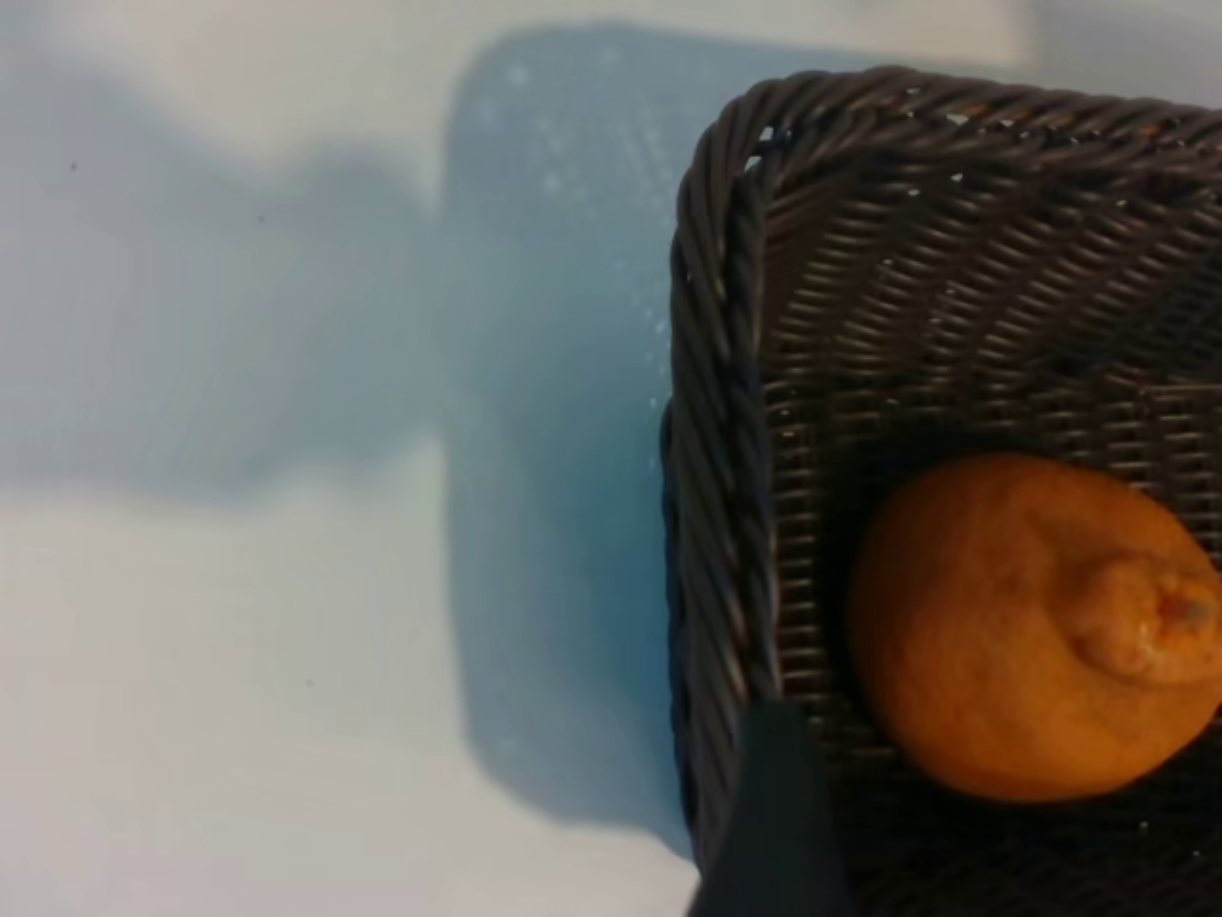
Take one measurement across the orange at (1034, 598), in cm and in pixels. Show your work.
Actual size ≈ 8.2 cm
Opposite edges: (1034, 459), (1034, 801)
Size in pixels = 801 − 459 = 342 px
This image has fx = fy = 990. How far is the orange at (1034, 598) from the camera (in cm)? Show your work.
Depth = focal length × actual size / size in pixels = 990 × 8.2 / 342 = 23.7 cm
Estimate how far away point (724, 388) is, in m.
0.18
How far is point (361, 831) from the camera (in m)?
0.24
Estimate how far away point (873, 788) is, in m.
0.27
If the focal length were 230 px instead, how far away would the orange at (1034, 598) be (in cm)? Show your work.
Depth = focal length × actual size / size in pixels = 230 × 8.2 / 342 = 5.5 cm
